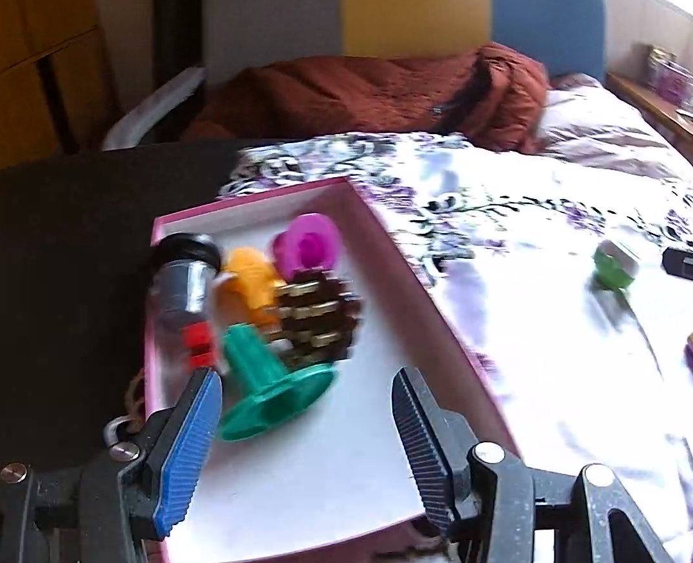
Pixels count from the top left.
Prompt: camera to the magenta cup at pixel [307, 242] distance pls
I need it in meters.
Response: Maybe 0.306 m.

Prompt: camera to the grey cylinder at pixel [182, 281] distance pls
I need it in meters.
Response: Maybe 0.261 m.

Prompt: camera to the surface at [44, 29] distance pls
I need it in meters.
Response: Maybe 0.740 m.

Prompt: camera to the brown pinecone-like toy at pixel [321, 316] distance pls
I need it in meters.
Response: Maybe 0.238 m.

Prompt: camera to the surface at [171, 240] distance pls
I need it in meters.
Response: Maybe 0.271 m.

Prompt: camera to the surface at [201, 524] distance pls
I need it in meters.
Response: Maybe 0.182 m.

